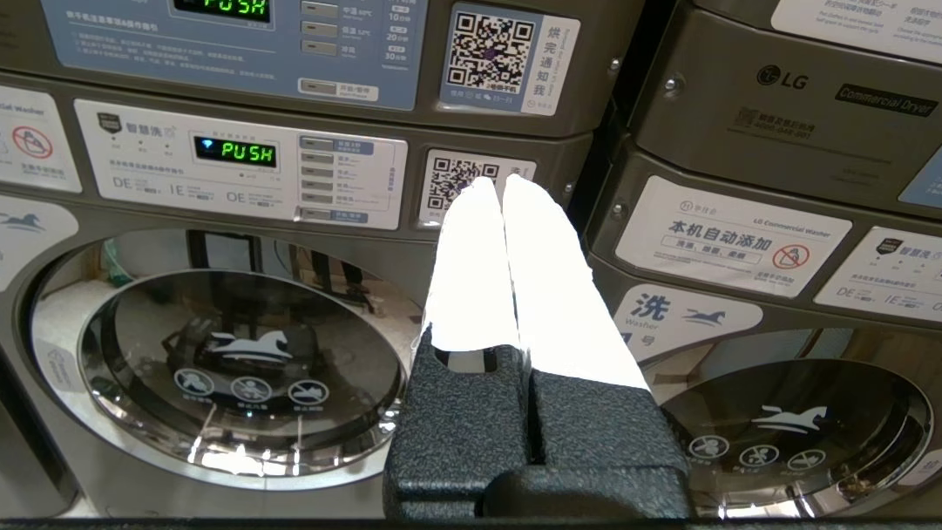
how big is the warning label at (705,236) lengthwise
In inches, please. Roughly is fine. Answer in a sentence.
In the real world, the longest dimension of the warning label at (705,236) is about 8 in.

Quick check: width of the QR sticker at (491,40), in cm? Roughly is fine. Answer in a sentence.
The true width of the QR sticker at (491,40) is 6 cm.

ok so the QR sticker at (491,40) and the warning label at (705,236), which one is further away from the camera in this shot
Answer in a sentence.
From the camera's viewpoint, the farther of the QR sticker at (491,40) and the warning label at (705,236) is the warning label.

